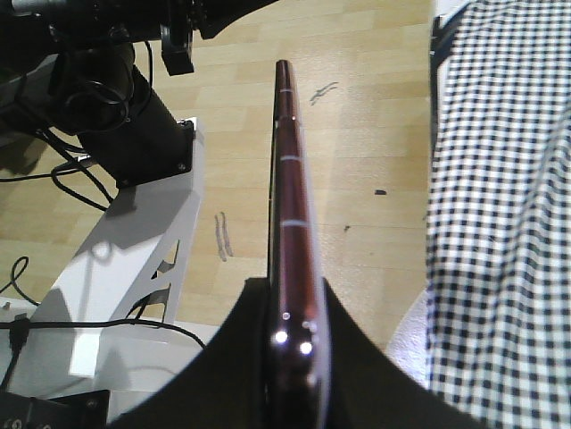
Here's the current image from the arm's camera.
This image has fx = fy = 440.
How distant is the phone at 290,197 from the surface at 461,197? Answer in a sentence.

It comes to 662 mm.

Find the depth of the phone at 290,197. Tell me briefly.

Around 106 mm.

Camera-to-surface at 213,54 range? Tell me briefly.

1950 mm from the camera.

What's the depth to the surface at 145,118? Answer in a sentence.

Its depth is about 402 mm.

